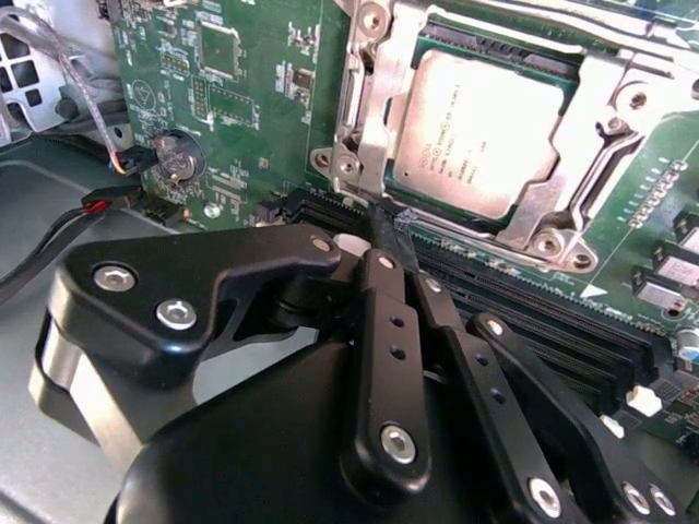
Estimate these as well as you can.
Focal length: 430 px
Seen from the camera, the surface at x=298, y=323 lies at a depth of 4.3 inches.
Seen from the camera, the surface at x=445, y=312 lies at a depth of 4.4 inches.
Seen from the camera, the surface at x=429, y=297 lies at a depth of 4.6 inches.
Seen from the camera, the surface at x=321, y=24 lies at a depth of 5.1 inches.
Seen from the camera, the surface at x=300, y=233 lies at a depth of 4.5 inches.
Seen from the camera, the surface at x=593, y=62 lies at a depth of 4.0 inches.
